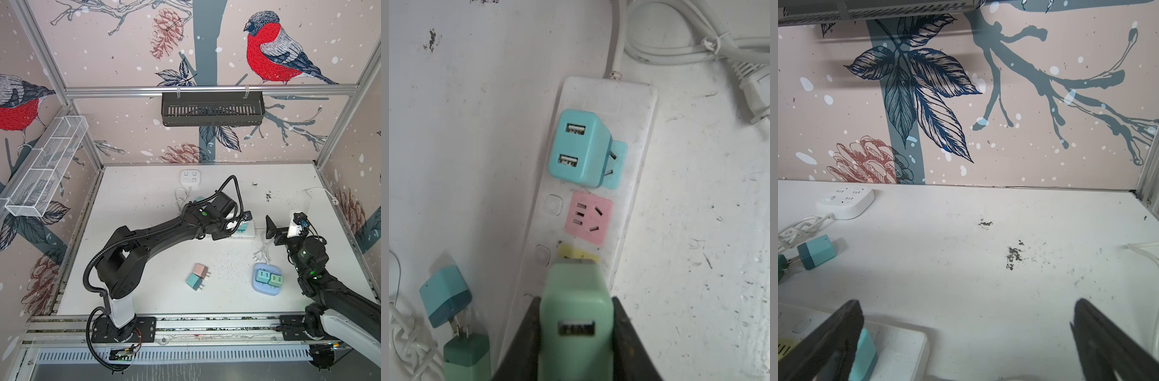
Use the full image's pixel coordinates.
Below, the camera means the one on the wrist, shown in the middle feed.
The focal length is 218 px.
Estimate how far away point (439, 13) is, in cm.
28.6
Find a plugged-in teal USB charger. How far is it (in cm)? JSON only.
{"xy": [578, 147], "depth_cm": 13.0}
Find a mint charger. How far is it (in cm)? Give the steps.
Position in the image: (576, 326)
Opposite edges: (539, 319), (613, 320)
Span in the image = sqrt((613 - 539)^2 + (320 - 319)^2) = 74 px
Actual span ≈ 2.5 cm
Depth = focal length * actual span / span in the image = 218 * 2.5 / 74 = 7.4 cm
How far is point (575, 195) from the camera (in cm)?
17.8
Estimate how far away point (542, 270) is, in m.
0.185
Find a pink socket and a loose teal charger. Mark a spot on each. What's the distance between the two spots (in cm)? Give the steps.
Pink socket: pixel (588, 216), depth ≈ 17.3 cm
Loose teal charger: pixel (443, 295), depth ≈ 23.1 cm
Gap in the image plane ≈ 17.3 cm
Depth gap = 23.1 - 17.3 = 5.8 cm
Straight-line distance = sqrt(gap in the image plane^2 + depth gap^2) = sqrt(17.3^2 + 5.8^2) = 18.2 cm
